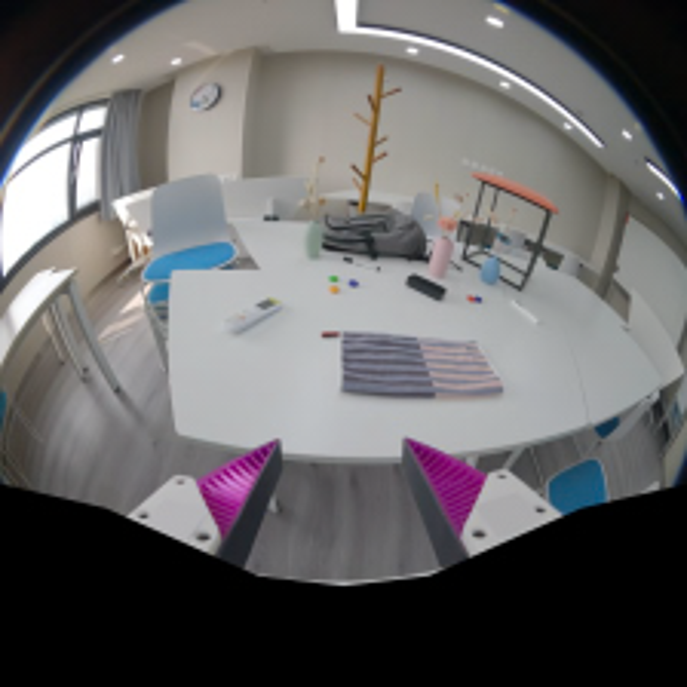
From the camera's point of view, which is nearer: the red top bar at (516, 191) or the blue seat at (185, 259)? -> the red top bar
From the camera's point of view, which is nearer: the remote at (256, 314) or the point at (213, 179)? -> the remote at (256, 314)
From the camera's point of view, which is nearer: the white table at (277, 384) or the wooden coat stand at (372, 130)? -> the white table
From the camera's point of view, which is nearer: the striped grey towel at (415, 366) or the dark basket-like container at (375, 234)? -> the striped grey towel
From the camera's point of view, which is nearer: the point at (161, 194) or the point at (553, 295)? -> the point at (161, 194)
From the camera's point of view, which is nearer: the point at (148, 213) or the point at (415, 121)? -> the point at (148, 213)
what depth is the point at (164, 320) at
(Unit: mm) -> 1023mm
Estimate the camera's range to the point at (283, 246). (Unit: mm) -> 1036mm
